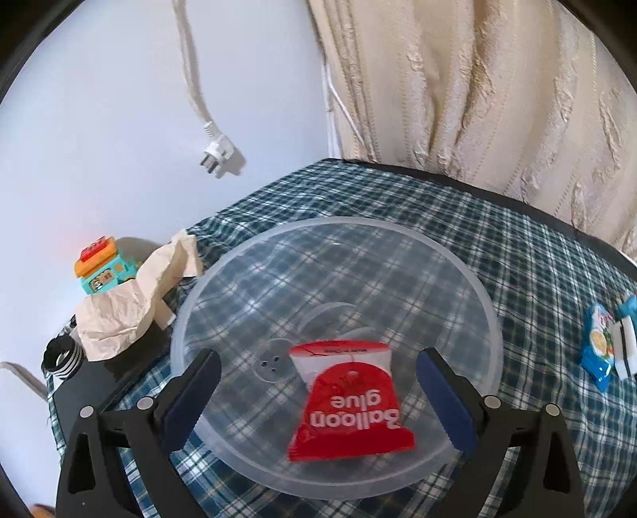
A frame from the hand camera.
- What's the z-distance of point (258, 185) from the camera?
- 16.3 inches.
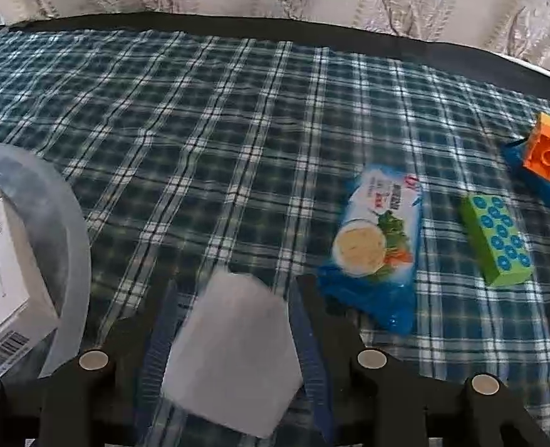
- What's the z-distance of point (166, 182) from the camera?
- 9.1 inches.
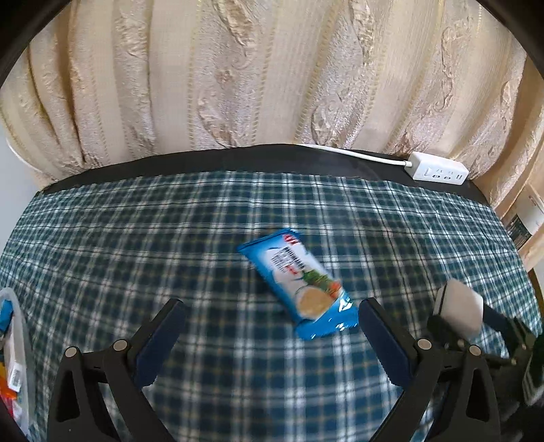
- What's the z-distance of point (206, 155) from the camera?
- 11.8 inches.
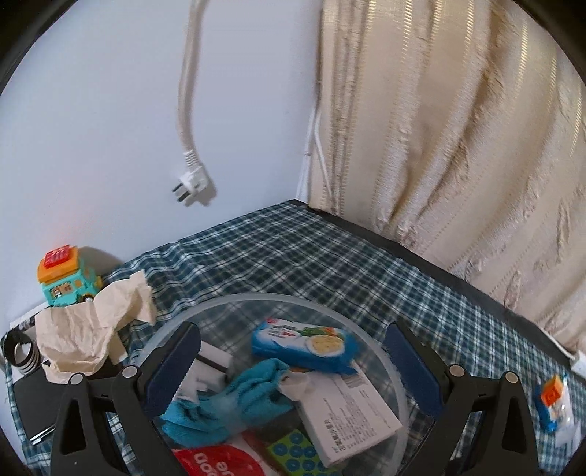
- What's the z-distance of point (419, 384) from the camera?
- 2.7 inches.
